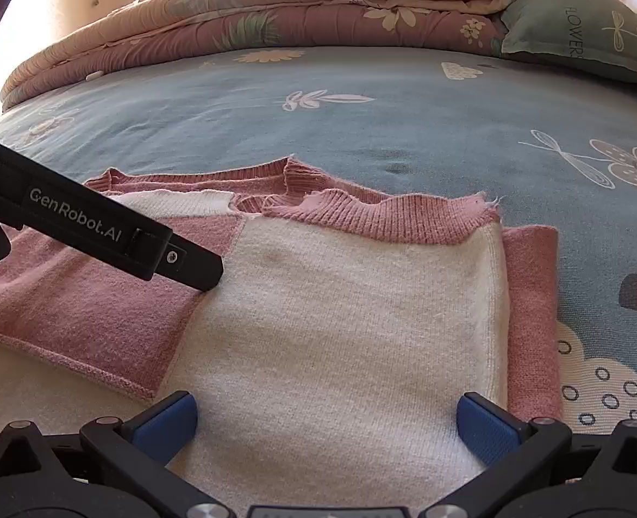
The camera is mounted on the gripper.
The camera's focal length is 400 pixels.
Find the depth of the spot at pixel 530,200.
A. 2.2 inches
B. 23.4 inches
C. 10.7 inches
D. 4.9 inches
C
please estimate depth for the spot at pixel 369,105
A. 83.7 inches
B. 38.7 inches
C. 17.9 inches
C
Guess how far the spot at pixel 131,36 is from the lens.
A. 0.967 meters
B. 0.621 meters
A
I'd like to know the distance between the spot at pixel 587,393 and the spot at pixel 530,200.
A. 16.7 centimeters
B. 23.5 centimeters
A
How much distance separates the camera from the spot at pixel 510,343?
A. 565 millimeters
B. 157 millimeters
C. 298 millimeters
B
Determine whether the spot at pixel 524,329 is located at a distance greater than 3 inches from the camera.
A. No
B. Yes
B
